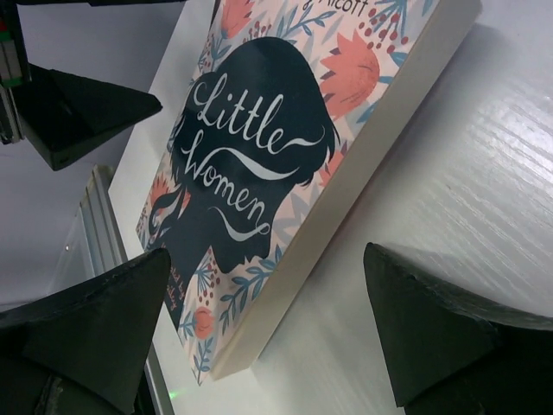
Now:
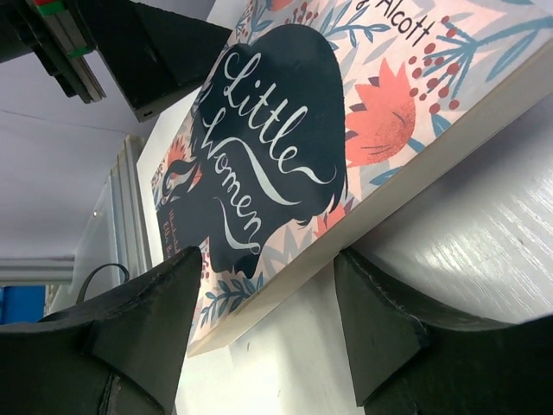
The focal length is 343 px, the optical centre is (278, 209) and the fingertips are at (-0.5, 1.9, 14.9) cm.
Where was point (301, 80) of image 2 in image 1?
[271, 77]
